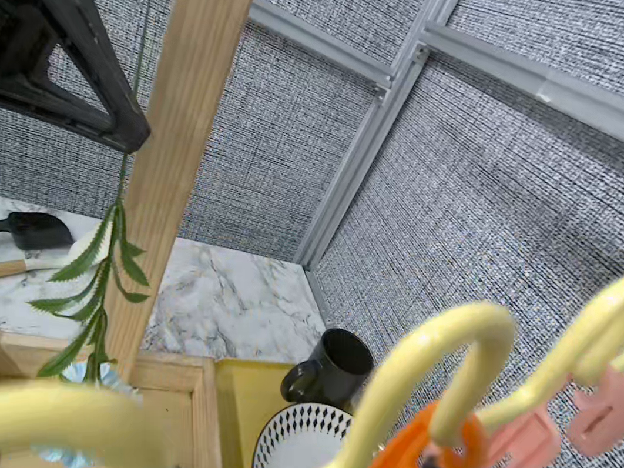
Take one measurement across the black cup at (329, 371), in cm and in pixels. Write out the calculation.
Real span ≈ 11.2 cm
Edges: (309, 401), (355, 335)
Span in pixels = √((355 − 309)² + (401 − 335)²) = 80 px
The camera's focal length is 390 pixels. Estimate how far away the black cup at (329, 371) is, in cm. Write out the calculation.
Depth = focal length × real span ÷ span in pixels = 390 × 11.2 ÷ 80 = 54.6 cm
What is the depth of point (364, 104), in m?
0.750
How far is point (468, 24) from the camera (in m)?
0.619
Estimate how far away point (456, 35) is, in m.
0.588
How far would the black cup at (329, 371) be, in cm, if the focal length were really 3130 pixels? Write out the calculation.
Depth = focal length × real span ÷ span in pixels = 3130 × 11.2 ÷ 80 = 438.2 cm
